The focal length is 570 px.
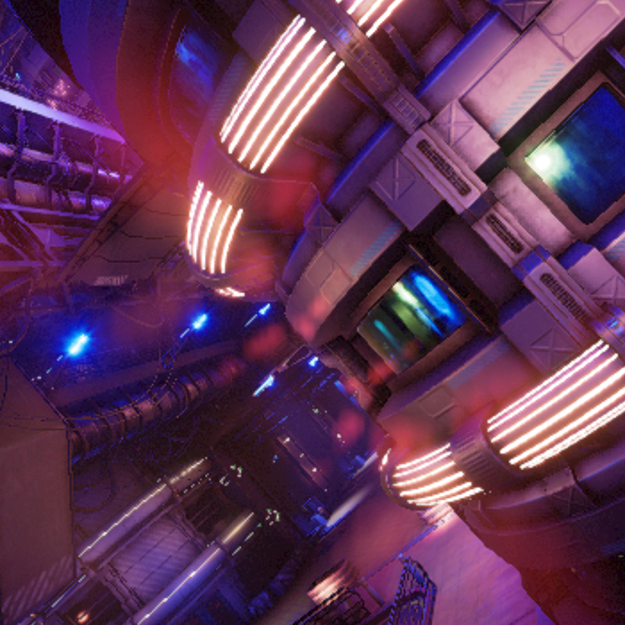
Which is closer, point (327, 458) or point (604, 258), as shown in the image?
point (604, 258)

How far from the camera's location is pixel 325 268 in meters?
7.71

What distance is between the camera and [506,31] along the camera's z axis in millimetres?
6440

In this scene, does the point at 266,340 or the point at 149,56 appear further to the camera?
the point at 266,340

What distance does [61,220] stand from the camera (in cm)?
2001

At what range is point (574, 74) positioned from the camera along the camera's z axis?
6.40 meters

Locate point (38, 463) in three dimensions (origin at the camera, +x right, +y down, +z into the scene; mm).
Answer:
(-7644, 4289, 15971)

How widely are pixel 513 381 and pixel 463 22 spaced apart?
4.08m

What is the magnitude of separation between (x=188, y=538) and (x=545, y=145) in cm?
3057

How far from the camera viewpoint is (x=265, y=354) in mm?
35302

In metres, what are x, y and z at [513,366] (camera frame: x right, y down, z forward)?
(2.39, 0.67, 6.66)

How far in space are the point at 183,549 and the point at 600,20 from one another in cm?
3170

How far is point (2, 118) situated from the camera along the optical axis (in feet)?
57.1

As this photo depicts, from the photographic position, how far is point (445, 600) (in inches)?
586

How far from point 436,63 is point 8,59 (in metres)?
49.1

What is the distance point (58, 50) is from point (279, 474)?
3515 centimetres

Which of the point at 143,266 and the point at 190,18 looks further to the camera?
the point at 143,266

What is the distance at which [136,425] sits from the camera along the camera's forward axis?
23220mm

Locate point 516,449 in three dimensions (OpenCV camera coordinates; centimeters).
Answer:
(229, 154, 619)

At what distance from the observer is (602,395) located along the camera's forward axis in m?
5.65

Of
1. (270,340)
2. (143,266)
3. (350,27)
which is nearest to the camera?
(350,27)

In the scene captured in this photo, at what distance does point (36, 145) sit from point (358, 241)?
51.9 feet

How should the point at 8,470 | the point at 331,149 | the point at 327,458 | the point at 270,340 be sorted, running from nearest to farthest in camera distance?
the point at 331,149 → the point at 8,470 → the point at 270,340 → the point at 327,458
